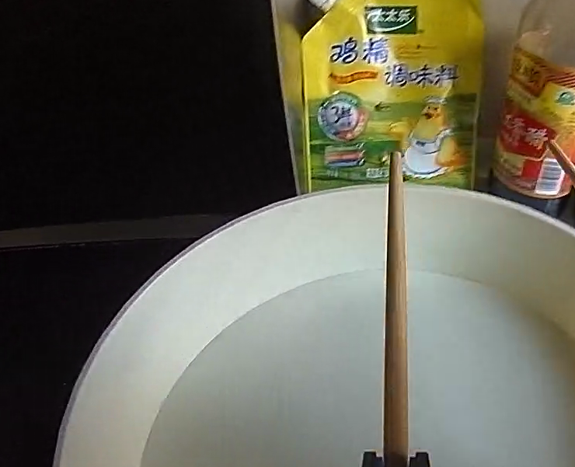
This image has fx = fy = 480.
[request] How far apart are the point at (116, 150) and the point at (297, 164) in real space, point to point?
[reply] 134 millimetres.
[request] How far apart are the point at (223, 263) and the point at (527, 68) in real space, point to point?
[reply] 209 millimetres.
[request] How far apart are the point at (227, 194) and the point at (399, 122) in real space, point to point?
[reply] 132 millimetres.
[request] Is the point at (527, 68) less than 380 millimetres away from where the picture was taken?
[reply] Yes.
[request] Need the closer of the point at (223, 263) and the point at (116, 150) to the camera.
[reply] The point at (223, 263).
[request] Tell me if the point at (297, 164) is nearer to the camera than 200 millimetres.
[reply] No.
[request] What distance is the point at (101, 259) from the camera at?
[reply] 368 millimetres.
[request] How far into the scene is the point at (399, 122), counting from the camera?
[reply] 331 millimetres.
